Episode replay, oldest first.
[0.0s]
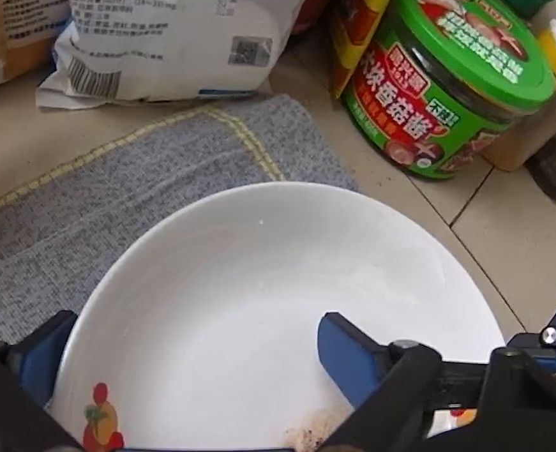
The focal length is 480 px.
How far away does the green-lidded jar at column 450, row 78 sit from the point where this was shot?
204 mm

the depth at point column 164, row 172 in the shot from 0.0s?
193 mm

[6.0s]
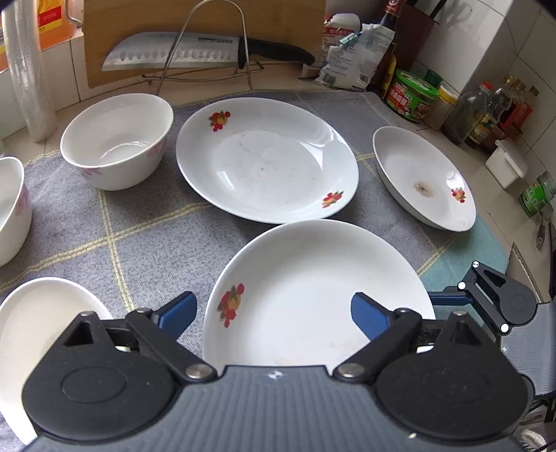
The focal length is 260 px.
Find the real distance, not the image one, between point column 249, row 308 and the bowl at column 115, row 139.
220 mm

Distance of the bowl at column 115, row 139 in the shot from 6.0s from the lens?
225 mm

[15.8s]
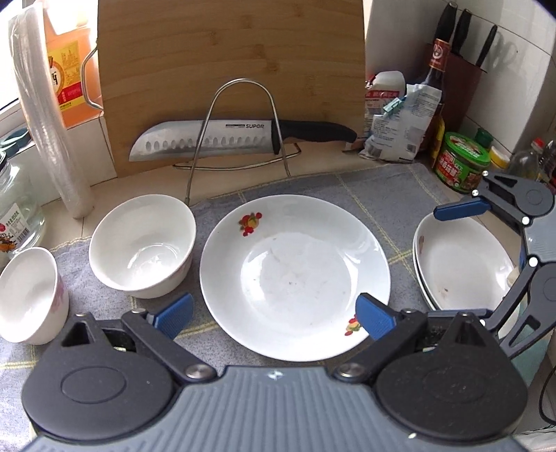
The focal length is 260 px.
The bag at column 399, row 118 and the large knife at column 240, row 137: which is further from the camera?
the bag

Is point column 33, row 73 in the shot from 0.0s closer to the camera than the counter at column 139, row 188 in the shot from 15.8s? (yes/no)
yes

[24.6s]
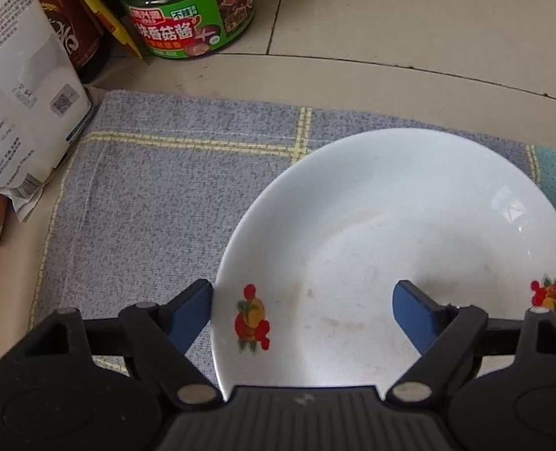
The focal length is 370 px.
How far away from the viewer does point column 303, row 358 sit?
164 mm

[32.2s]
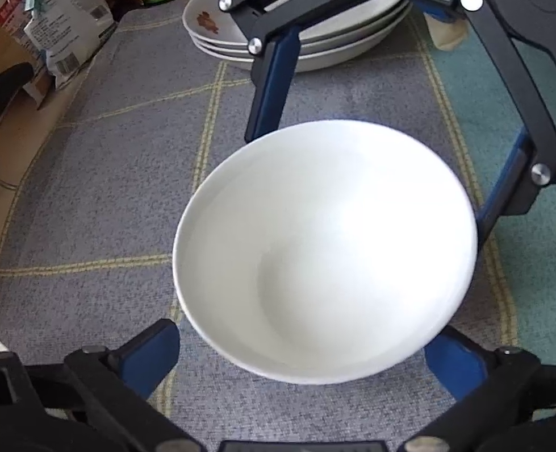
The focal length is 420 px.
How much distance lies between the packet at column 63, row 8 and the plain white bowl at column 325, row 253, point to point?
406 mm

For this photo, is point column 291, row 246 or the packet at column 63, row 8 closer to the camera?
point column 291, row 246

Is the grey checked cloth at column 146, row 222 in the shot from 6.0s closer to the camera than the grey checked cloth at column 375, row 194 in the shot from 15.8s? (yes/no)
yes

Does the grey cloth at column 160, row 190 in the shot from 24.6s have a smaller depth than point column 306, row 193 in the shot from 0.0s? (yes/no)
no

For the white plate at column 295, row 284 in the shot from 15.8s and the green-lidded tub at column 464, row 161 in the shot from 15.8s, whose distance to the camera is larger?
the green-lidded tub

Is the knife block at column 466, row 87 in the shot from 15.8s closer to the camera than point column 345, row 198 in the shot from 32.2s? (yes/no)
no

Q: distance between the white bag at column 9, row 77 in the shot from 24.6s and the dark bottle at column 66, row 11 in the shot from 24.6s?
65 mm

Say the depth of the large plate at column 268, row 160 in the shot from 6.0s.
269 mm

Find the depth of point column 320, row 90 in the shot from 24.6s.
230 mm

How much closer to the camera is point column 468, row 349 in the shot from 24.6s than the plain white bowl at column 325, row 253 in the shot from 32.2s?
93 mm

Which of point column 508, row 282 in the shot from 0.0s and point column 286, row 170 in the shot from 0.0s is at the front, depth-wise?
point column 286, row 170 in the shot from 0.0s

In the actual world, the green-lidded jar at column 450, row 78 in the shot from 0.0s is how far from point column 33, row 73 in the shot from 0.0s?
194 mm

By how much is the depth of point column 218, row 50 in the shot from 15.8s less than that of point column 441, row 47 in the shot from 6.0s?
150 mm

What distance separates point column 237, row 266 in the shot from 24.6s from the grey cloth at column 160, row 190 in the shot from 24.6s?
95 mm

